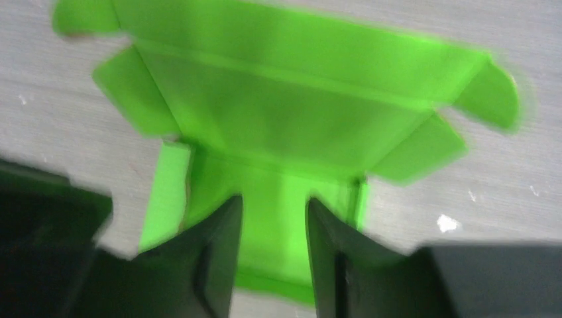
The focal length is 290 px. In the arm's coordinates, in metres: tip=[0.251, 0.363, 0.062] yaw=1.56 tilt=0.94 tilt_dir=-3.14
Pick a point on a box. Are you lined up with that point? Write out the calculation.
Box: pixel (291, 132)
Spot straight below the gripper: (273, 193)
Gap right in the image ≈ 0.011 m
Gap up in the image ≈ 0.033 m
Image right, in the arm's axes = (cos(yaw), sin(yaw)) = (cos(1.56), sin(1.56)) = (0.011, 1.000)
Image up, in the arm's axes = (-sin(yaw), cos(yaw)) = (-1.000, 0.011)
Move = gap right × image right + gap up × image up = 0.011 × (0.011, 1.000) + 0.033 × (-1.000, 0.011) = (-0.033, 0.011) m
Target = tip + move = (0.251, 0.363) + (-0.033, 0.011) = (0.218, 0.374) m
Length of the move = √((-0.033)² + 0.011²) = 0.035 m
Lined up (within 0.02 m)? 0.035 ≥ 0.02, so no
